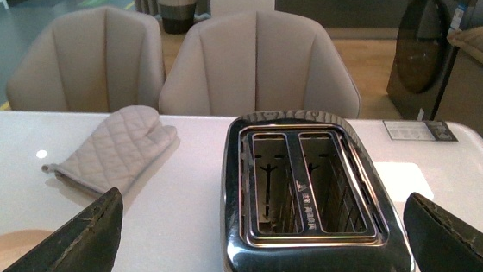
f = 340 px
Let me know the depth of the toaster. Report lengths in centimeters. Just the number.

26.2

Determine the left-right offset of the toaster from the fingertips. Report lengths in centimeters. Just the number. Use signs: + is right.

5.6

